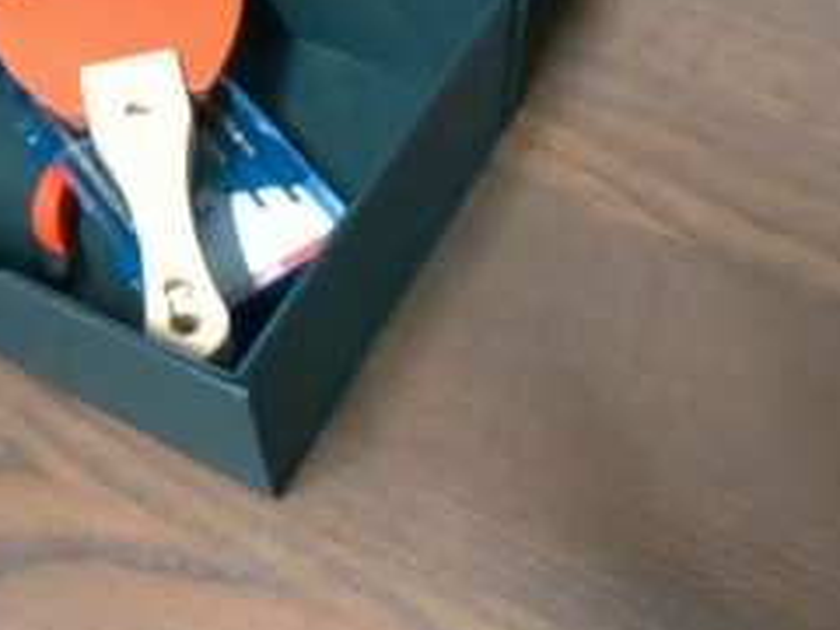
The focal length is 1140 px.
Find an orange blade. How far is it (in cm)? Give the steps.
Position in the image: (96, 15)
Edges: (0, 63), (241, 18)
Size in pixels = √((241 - 0)² + (63 - 18)²) = 245 px
Actual size ≈ 8.5 cm
Distance = focal length · actual size / size in pixels = 1140 · 8.5 / 245 = 39.6 cm
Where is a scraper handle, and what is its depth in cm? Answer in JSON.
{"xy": [134, 85], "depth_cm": 38.9}
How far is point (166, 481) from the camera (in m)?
0.364
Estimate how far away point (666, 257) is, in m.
0.423
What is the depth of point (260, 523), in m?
0.358
